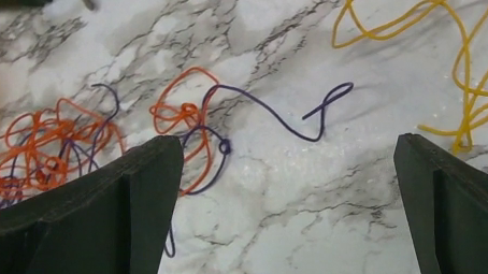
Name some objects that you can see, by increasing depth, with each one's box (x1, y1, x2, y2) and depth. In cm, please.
- purple string: [202, 82, 354, 143]; 24.6 cm
- purple string: [182, 125, 232, 196]; 27.2 cm
- orange string: [149, 67, 219, 197]; 29.3 cm

